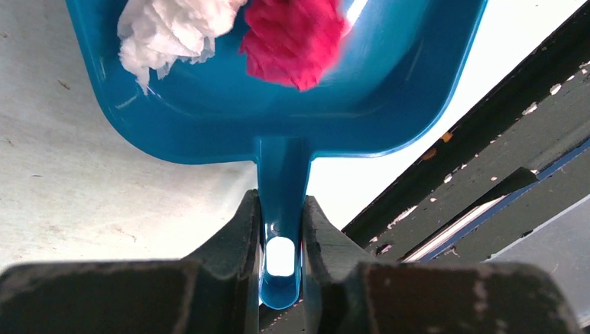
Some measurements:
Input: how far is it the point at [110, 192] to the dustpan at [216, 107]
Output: 68 mm
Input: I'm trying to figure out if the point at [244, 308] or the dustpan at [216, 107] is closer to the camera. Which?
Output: the point at [244, 308]
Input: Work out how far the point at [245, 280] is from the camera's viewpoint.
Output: 61 mm
